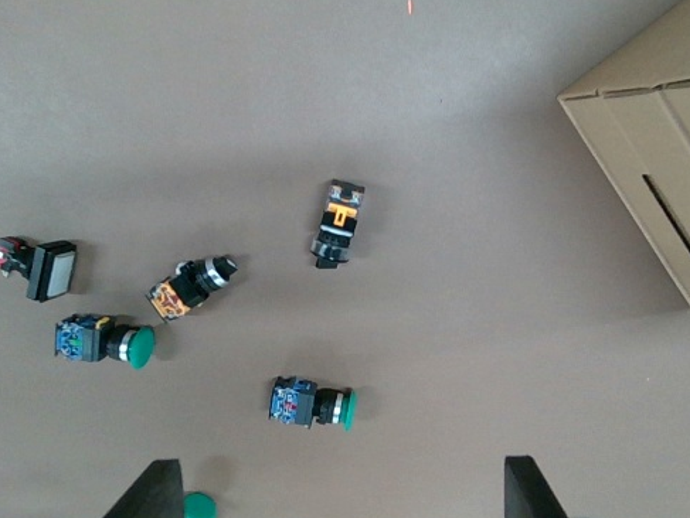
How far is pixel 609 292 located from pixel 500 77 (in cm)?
22.3

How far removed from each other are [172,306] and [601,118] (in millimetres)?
388

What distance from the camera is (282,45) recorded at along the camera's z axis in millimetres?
461

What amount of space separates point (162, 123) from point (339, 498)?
40.3 centimetres

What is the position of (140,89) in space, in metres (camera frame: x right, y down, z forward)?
(-0.171, -0.143, 0.474)

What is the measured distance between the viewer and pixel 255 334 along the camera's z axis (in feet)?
1.718

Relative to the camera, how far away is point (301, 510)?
56.9 cm

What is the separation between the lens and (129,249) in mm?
509

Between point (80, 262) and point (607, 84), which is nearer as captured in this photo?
point (607, 84)

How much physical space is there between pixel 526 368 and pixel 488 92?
0.261 metres

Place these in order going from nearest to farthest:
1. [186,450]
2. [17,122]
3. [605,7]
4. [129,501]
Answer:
[129,501], [605,7], [17,122], [186,450]

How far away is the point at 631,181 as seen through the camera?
430mm

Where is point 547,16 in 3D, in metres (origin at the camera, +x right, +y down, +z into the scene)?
(0.168, -0.202, 0.445)

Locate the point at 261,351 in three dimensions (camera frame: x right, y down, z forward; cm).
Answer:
(-7.9, 8.9, 52.7)

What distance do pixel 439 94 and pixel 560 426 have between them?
34.5cm

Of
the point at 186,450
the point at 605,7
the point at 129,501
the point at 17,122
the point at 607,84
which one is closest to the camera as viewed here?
the point at 129,501

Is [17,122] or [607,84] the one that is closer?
[607,84]

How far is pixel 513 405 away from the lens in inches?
20.90

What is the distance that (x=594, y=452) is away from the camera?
1.772 ft

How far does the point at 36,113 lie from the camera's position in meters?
0.483

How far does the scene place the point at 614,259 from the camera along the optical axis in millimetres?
492

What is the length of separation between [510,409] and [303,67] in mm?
375
